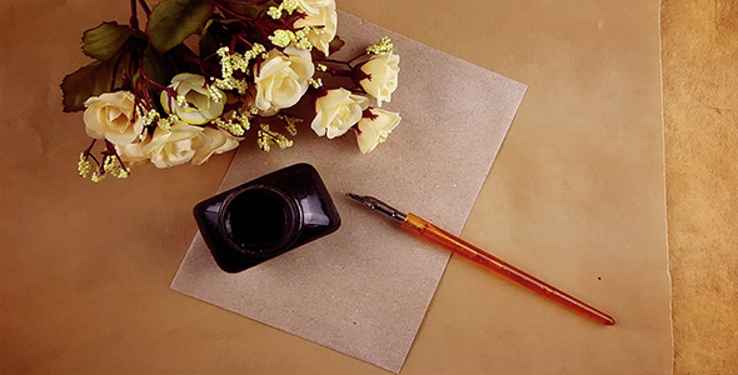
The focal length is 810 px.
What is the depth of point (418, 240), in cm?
47.1
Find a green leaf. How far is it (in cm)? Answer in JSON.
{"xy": [93, 81], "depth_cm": 39.2}
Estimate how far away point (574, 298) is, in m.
0.47
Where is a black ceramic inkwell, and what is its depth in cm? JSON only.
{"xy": [267, 218], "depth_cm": 41.9}
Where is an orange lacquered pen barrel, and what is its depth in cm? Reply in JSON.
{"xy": [499, 266], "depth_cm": 46.7}
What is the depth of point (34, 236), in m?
0.47
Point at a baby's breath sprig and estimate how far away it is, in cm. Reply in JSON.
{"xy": [235, 65], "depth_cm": 37.7}
